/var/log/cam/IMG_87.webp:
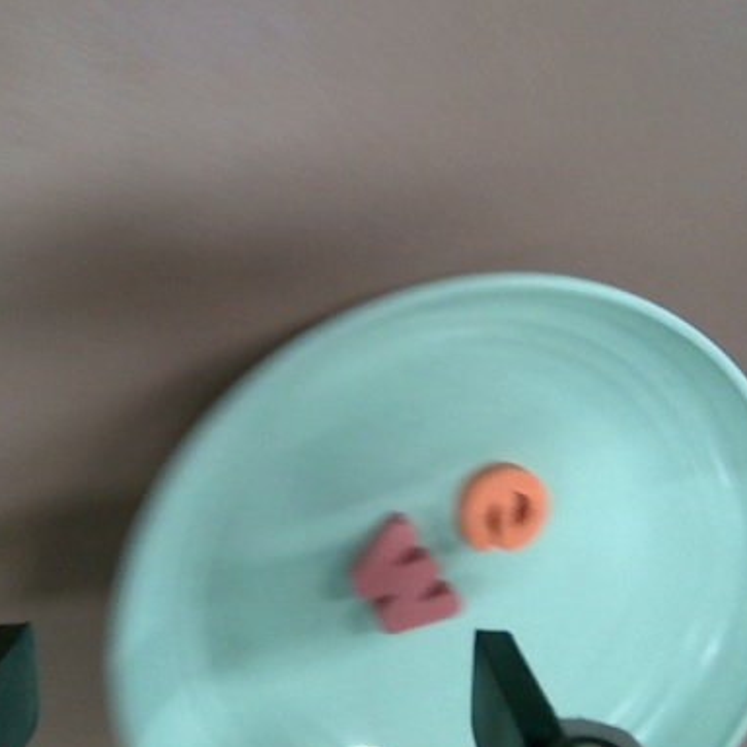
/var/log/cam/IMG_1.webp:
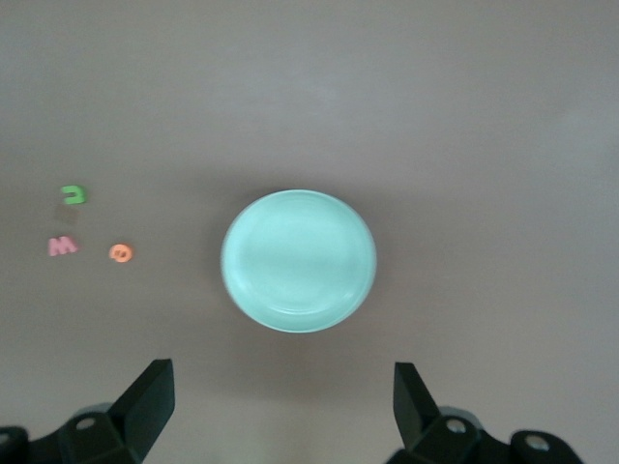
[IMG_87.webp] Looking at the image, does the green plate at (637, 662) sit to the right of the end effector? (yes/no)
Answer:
Yes.
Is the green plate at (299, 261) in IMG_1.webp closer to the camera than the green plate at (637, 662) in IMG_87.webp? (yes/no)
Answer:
No.
